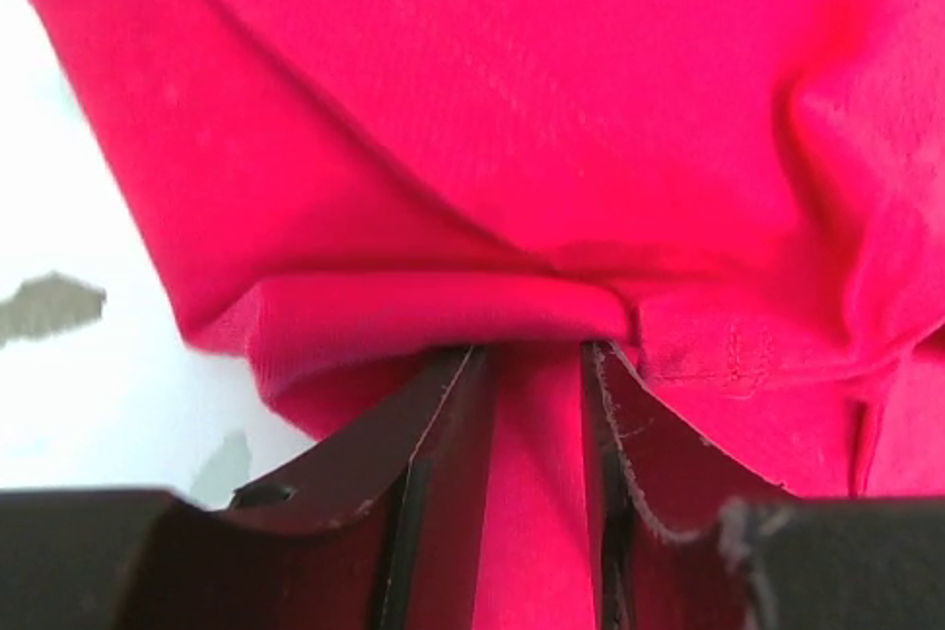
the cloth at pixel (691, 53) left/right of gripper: right
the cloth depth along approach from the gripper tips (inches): 1.8
